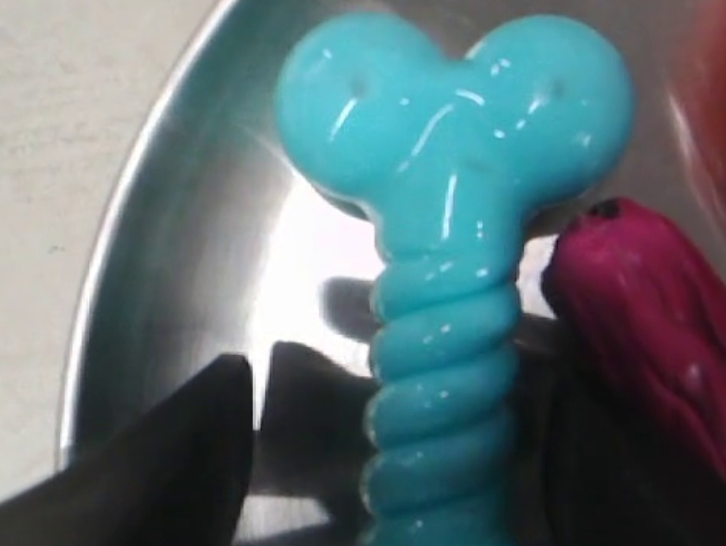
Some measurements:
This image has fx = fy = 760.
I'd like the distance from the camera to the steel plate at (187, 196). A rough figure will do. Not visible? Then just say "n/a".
13 centimetres
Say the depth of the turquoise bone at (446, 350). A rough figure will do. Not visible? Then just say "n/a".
12 centimetres
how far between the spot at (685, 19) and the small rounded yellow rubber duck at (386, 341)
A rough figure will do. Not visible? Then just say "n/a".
n/a
